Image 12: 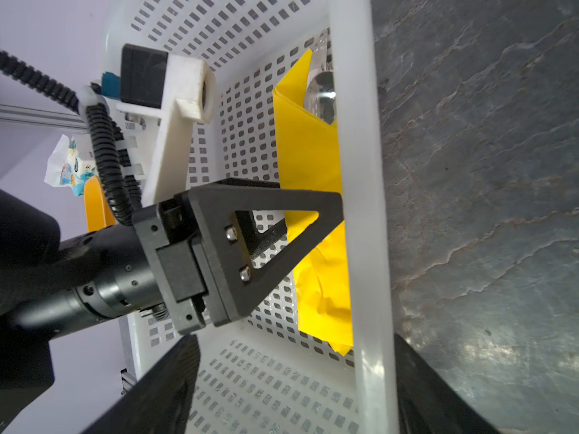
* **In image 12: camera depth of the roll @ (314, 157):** 16.7 cm
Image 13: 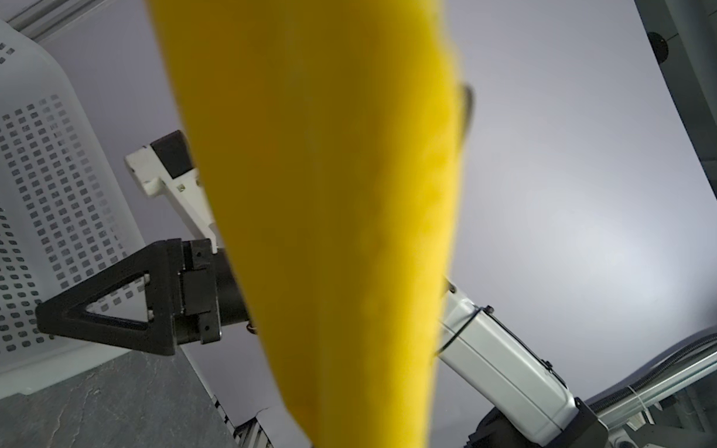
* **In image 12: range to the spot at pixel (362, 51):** 7.4 cm
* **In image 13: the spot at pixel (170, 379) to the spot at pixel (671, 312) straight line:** 85.8 cm
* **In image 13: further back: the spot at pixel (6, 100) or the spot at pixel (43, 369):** the spot at pixel (6, 100)
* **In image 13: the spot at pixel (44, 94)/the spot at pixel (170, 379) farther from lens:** the spot at pixel (170, 379)
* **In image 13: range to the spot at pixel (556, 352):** 74.0 cm
